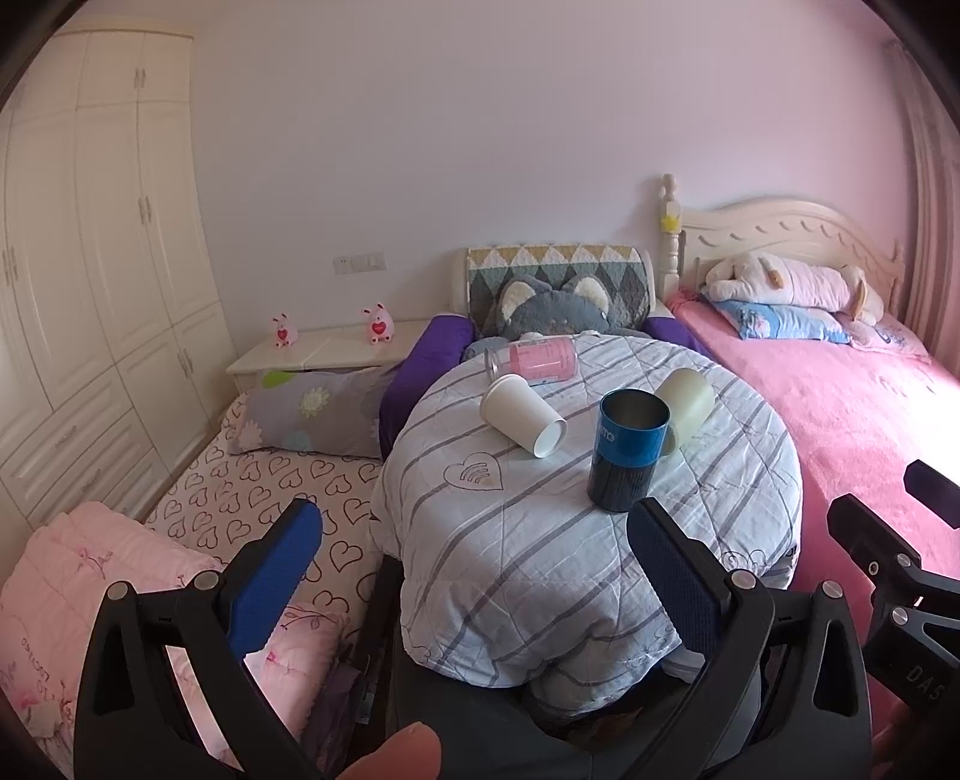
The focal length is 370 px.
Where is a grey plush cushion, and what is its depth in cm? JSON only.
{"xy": [552, 303], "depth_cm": 116.6}
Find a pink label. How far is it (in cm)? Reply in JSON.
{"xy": [534, 359], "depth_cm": 54.3}
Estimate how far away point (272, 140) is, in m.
1.271
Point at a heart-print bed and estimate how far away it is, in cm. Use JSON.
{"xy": [252, 492], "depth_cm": 102.6}
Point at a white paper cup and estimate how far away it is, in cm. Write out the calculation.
Pixel: (521, 416)
Opposite edges: (487, 389), (560, 439)
Size in pixels = sqrt((560 - 487)**2 + (439 - 389)**2) = 88 px
True size ~ 10.7 cm
Distance = focal length * true size / size in pixels = 370 * 10.7 / 88 = 45.0 cm
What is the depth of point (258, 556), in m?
0.076
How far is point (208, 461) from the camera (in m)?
1.178
